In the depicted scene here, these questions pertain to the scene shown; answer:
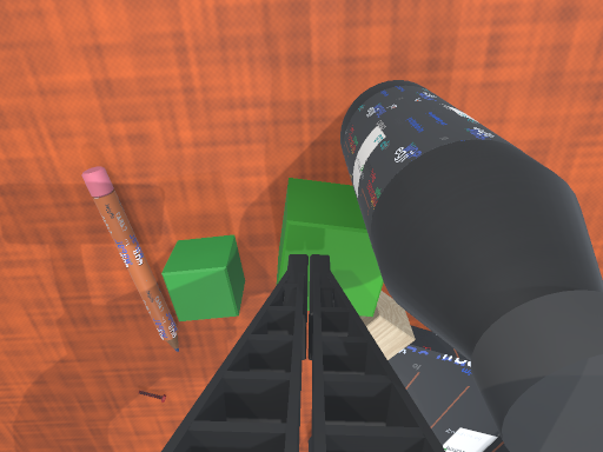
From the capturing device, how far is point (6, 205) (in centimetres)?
21.1

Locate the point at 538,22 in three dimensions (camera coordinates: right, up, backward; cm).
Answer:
(10.4, 8.9, -17.0)

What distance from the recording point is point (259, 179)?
0.205 meters

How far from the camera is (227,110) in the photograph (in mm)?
187

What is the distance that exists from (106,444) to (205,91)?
0.995 ft

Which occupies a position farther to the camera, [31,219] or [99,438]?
[99,438]

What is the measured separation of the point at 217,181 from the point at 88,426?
0.801 ft

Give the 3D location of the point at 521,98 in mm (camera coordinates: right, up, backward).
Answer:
(105, 61, -186)

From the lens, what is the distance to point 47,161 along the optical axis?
0.199 meters

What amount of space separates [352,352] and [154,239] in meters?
0.154

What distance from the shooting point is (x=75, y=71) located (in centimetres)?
17.8

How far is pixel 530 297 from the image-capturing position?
6.9 centimetres

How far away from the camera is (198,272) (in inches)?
7.65

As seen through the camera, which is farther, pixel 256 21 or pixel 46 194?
pixel 46 194

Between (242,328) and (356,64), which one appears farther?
(242,328)

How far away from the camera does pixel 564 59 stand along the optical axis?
0.178 metres

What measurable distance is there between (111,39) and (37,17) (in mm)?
31
